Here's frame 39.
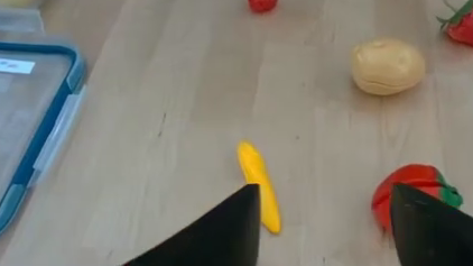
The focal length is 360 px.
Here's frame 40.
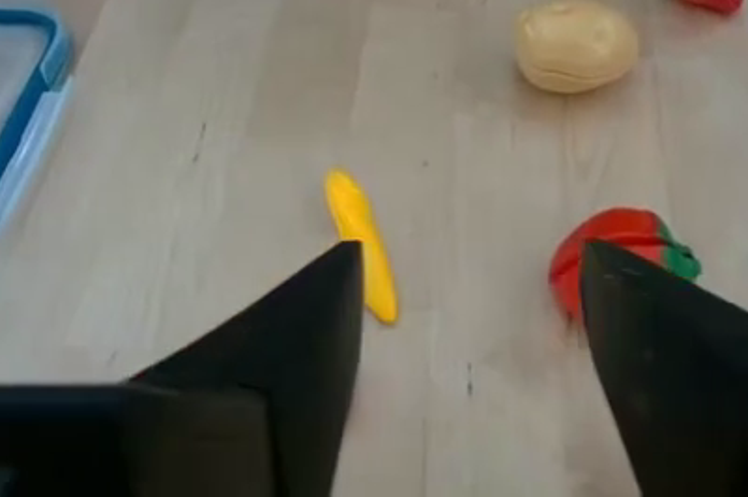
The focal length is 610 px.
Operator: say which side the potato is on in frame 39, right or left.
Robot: Right.
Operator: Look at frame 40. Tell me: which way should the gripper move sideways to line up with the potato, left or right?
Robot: Right.
